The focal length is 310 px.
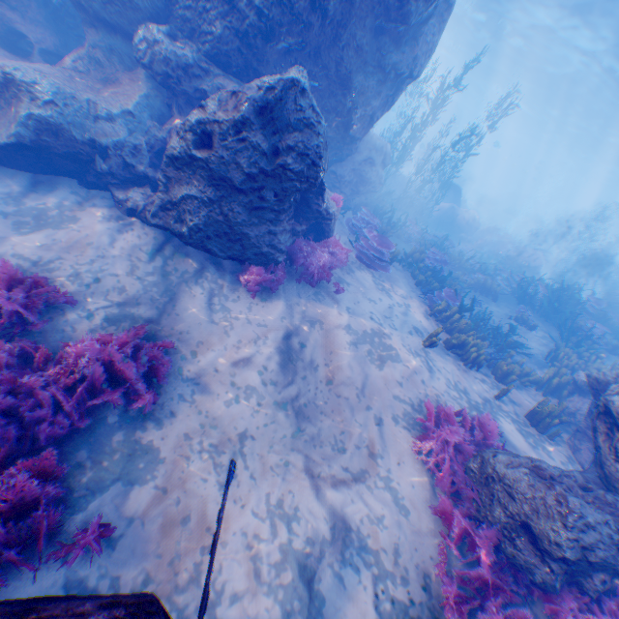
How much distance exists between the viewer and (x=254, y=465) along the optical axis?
4.50 metres

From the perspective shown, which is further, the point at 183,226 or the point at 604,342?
the point at 604,342

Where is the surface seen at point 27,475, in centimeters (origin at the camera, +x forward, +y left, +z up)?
(283, 258, -152)

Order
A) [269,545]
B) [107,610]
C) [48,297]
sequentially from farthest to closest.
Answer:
[48,297]
[269,545]
[107,610]

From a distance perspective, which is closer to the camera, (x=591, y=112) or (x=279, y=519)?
(x=279, y=519)

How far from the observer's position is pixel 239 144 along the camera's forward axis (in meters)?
5.35

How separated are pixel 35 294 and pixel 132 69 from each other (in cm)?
612

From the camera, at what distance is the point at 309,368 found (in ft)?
20.1

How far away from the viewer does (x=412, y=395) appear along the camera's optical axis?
6.61 metres

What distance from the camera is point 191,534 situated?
142 inches

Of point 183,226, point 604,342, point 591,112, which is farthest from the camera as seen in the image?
point 591,112

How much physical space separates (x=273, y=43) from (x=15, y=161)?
6.07m

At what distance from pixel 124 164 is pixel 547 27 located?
28253 mm

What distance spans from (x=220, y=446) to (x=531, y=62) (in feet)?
123

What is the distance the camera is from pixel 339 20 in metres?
6.61

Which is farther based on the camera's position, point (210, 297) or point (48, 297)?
point (210, 297)

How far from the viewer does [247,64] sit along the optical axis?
7.16 metres

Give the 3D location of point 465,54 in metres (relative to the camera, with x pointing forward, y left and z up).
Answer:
(34.47, -17.40, 28.38)

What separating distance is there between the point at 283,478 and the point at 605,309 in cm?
1732

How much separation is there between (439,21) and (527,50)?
25083 mm

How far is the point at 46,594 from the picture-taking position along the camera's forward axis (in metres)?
2.84

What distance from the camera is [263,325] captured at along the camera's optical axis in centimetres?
645

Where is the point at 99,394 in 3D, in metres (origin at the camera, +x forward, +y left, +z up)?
(4.16, 2.82, -1.14)
